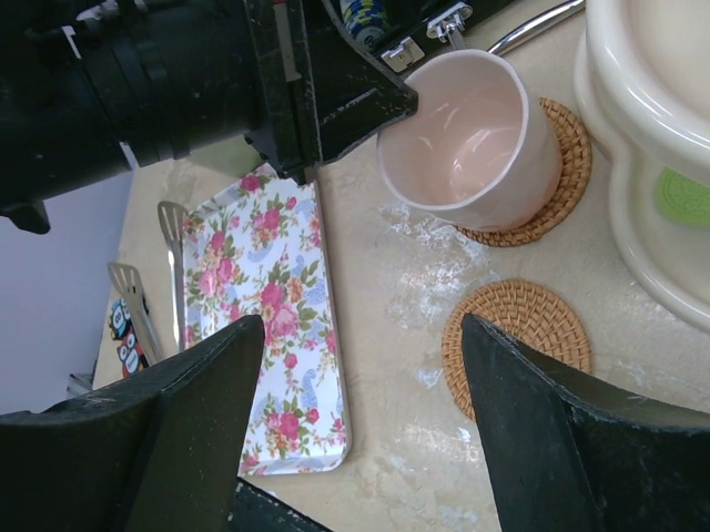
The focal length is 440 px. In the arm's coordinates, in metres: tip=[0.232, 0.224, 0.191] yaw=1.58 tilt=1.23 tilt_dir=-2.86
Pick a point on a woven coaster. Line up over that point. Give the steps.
Woven coaster: at (534, 315)
Spot straight below the gripper: (527, 355)
Error right in the image ≈ 0.008 m
Error up in the image ≈ 0.025 m
Image right, in the arm's axes = (cos(yaw), sin(yaw)) = (cos(1.58), sin(1.58)) = (-0.009, 1.000)
Image up, in the arm's axes = (-sin(yaw), cos(yaw)) = (-1.000, -0.009)
Move = error right × image right + error up × image up = 0.008 × (-0.009, 1.000) + 0.025 × (-1.000, -0.009) = (-0.025, 0.008) m
New position = tip + move = (0.232, 0.224) + (-0.025, 0.008) = (0.207, 0.232) m
Distance to move = √((-0.025)² + 0.008²) = 0.026 m
Lined up to begin with (within 0.02 m)? 0.026 ≥ 0.02, so no
